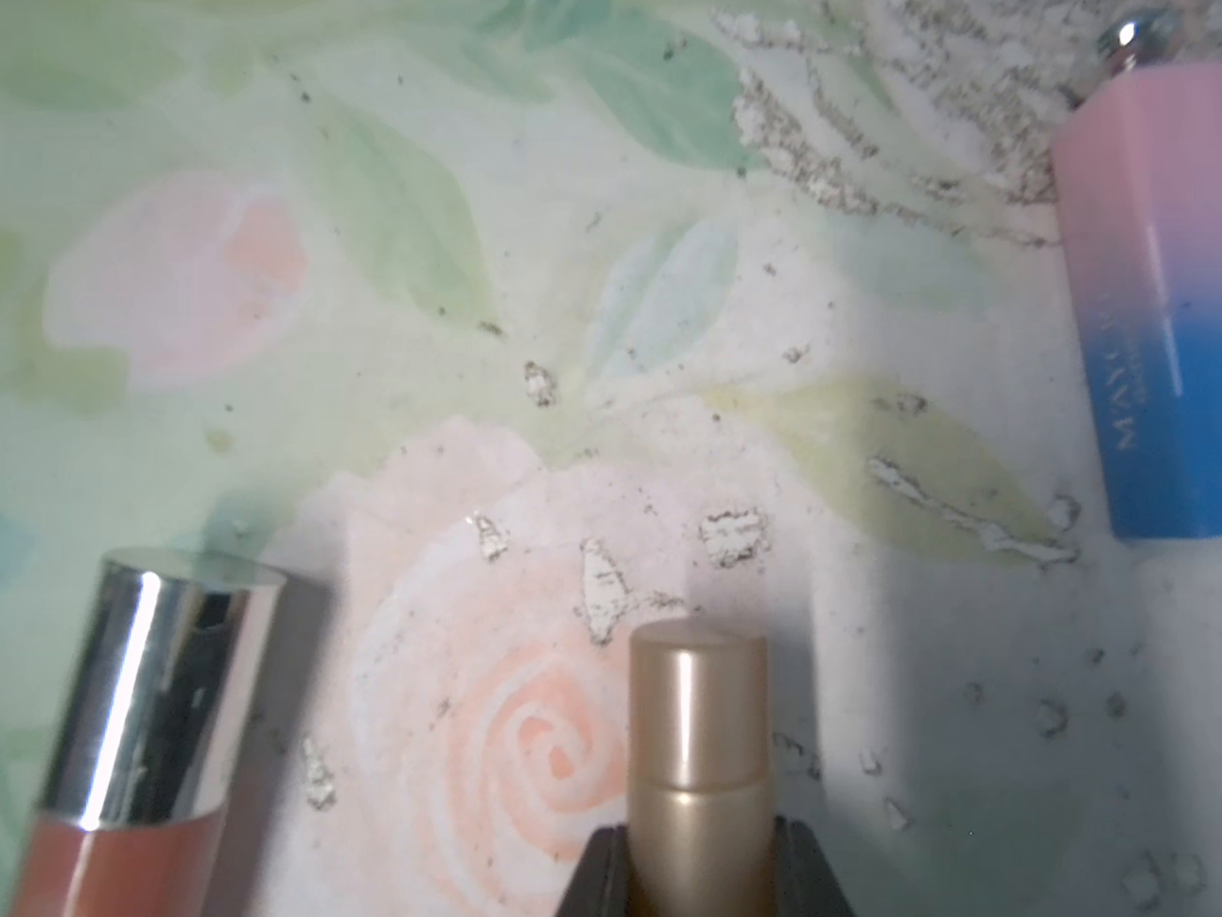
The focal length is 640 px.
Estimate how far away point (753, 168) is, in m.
0.113
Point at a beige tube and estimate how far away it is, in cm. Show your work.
Pixel: (699, 736)
Opposite edges: (627, 827), (773, 827)
Apparent size = 773 - 627 = 146 px
True size ≈ 1.9 cm
Depth = focal length × true size / apparent size = 640 × 1.9 / 146 = 8.3 cm
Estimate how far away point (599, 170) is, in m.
0.111
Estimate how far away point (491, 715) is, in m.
0.105
